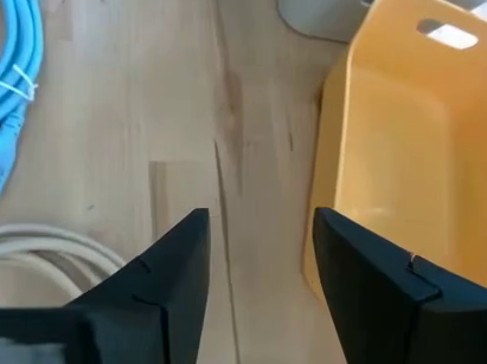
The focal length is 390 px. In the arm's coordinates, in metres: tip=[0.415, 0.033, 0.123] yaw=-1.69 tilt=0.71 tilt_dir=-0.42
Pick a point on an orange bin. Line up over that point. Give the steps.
Orange bin: at (449, 166)
Where the gripper would land: (198, 262)
Error right in the picture ≈ 0.197 m
Error up in the picture ≈ 0.076 m
Picture right, in the arm's axes = (cos(yaw), sin(yaw)) = (cos(-1.69), sin(-1.69)) = (-0.119, -0.993)
Picture up, in the arm's axes = (-sin(yaw), cos(yaw)) = (0.993, -0.119)
Move = error right × picture right + error up × picture up = 0.197 × (-0.119, -0.993) + 0.076 × (0.993, -0.119) = (0.052, -0.205) m
New position = tip + move = (0.415, 0.033) + (0.052, -0.205) = (0.467, -0.172) m
Length of the move = √(0.052² + (-0.205)²) = 0.211 m
Lined up to begin with (within 0.02 m)? 0.211 ≥ 0.02, so no
